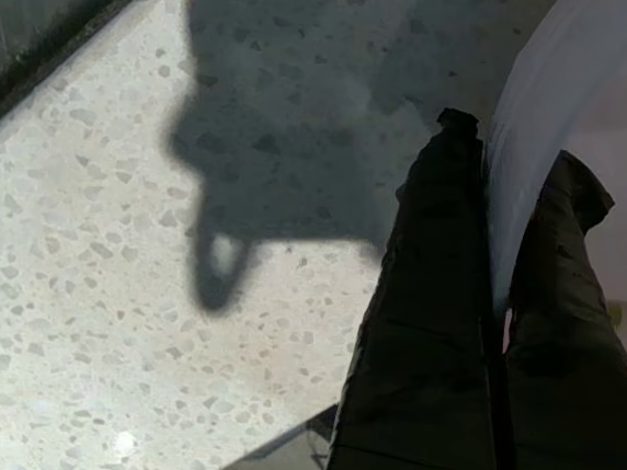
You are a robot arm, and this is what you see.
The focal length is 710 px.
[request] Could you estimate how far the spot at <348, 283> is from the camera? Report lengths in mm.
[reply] About 155 millimetres.
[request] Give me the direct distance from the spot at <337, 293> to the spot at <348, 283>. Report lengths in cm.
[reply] About 0.4 centimetres.
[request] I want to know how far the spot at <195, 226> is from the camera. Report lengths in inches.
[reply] About 5.9 inches.
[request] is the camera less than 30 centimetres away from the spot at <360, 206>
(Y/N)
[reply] Y.
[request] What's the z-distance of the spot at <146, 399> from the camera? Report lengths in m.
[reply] About 0.180 metres.
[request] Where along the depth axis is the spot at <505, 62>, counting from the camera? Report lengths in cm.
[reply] About 12.5 centimetres.
